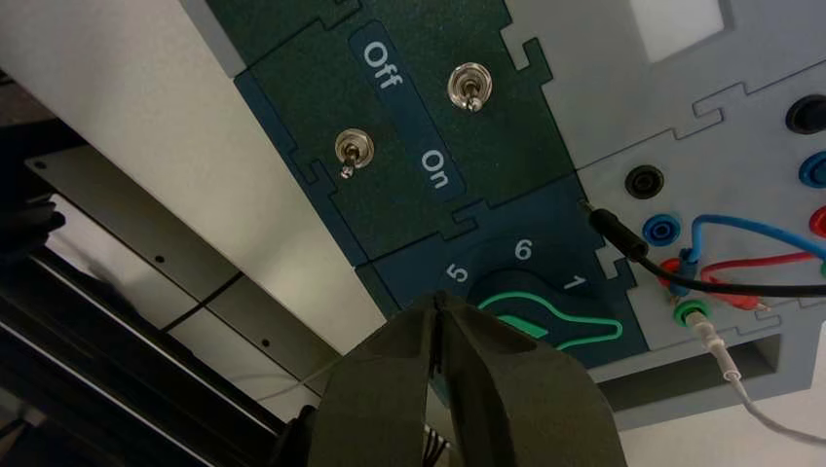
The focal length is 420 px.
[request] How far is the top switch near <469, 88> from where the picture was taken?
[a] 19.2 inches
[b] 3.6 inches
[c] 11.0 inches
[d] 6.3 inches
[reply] [d] 6.3 inches
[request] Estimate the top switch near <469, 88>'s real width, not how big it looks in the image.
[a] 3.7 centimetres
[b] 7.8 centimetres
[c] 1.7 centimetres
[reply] [c] 1.7 centimetres
